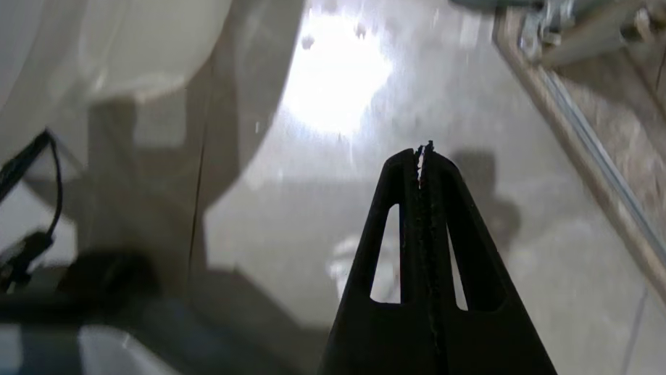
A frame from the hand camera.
Q: between the spot at 207,231 and the metal shower-door track at 652,233 which is further from camera
A: The spot at 207,231
Q: between the spot at 138,113 and the spot at 119,326 which is further from camera
A: The spot at 138,113
Q: between the spot at 583,9 and the spot at 509,253 which is further from camera
A: The spot at 509,253
Q: Give me the direct distance from the metal shower-door track at 652,233 to the spot at 207,231. (Unit: centimetres)
A: 55.0 centimetres
Q: Along the viewing direction, how far away is the spot at 334,85 (centimetres)?
A: 58.3 centimetres
Q: Depth estimate for the spot at 293,172, please. (Unit: centimetres)
A: 60.7 centimetres
